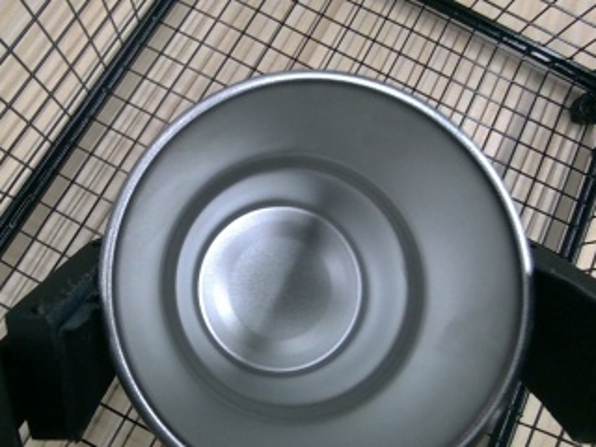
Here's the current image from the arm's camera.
Prompt: What's the distance from my viewpoint to the spot at column 460, row 289?
Response: 8.1 centimetres

Prompt: How much distance separates the camera from the spot at column 550, row 125?
Response: 19.6 centimetres

Prompt: How far is it from the spot at column 352, row 170 over to the spot at column 460, row 289?
Response: 3.5 centimetres

Prompt: What depth does the camera see the spot at column 352, row 170 at?
Response: 9.5 centimetres

Prompt: Tell me whether the spot at column 310, row 36 is closer to the camera than the spot at column 537, row 257. (Y/N)
Response: N

